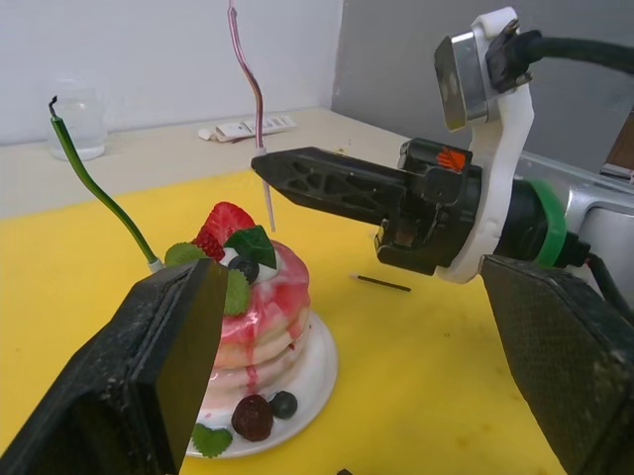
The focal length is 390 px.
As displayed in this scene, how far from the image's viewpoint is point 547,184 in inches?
6.82

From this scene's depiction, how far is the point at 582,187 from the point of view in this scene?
170 millimetres

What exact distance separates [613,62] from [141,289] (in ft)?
0.454

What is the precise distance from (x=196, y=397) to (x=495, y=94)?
5.95 inches

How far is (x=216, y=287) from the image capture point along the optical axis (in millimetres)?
88

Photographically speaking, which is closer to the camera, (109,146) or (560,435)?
(560,435)

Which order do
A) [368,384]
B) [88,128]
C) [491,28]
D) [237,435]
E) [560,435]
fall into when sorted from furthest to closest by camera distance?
[88,128] → [368,384] → [237,435] → [491,28] → [560,435]

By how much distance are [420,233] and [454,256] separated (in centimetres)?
1.8

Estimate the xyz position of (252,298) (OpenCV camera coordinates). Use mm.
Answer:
(-30, 28, 181)

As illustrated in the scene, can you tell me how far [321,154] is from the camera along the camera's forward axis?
181 mm

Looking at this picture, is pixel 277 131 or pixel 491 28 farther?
pixel 277 131

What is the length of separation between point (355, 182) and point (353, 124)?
0.695 metres

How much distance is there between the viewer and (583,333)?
62 millimetres

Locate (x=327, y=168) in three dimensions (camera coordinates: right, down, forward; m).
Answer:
(0.004, -0.031, 0.176)

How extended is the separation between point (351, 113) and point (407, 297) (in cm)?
72.4

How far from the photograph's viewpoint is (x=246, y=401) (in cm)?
19.0

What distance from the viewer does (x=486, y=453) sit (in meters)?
0.199

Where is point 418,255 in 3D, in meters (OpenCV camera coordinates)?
(0.047, 0.008, 0.180)

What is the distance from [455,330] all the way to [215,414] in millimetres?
173

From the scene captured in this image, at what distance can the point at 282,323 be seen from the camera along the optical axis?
0.190 m

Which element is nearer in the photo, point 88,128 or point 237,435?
point 237,435

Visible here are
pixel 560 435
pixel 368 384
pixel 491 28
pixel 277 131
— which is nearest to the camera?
pixel 560 435

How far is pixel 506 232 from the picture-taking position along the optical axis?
0.536ft
